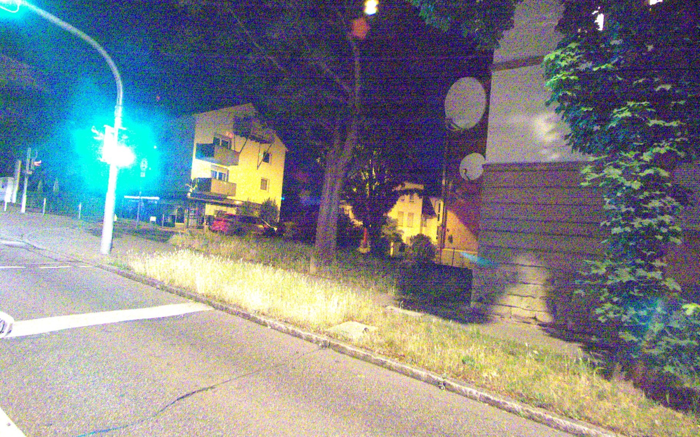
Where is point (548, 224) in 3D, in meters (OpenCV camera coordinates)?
(3.66, -0.06, 6.70)

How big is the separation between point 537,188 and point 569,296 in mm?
1985

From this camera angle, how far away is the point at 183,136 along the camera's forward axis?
98.6 ft

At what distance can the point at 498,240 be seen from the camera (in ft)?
23.4

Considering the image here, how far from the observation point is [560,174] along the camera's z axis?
6.65m

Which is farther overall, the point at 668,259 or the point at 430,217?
the point at 430,217

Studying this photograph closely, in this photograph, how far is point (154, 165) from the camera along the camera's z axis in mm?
31995

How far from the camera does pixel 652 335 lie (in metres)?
3.65

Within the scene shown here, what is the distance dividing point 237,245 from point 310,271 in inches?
161

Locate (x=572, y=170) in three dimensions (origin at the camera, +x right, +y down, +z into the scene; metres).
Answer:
(4.03, -1.02, 6.56)

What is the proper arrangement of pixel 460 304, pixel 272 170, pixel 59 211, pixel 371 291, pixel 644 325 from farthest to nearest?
pixel 272 170 → pixel 59 211 → pixel 371 291 → pixel 460 304 → pixel 644 325

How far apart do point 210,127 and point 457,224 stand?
71.5 ft

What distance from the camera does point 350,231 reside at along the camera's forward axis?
20848mm

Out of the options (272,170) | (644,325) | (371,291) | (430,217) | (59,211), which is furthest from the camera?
(430,217)

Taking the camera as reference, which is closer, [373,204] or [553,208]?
[553,208]

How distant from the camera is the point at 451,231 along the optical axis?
21883mm

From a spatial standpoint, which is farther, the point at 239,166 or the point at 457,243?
the point at 239,166

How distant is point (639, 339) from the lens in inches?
145

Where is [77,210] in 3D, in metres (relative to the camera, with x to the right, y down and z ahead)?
(-18.50, -1.18, 24.33)

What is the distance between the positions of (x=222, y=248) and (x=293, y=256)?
8.05 ft

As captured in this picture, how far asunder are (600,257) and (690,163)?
2685 millimetres

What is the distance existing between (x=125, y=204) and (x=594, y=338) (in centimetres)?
3822

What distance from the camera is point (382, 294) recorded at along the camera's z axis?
8215 millimetres
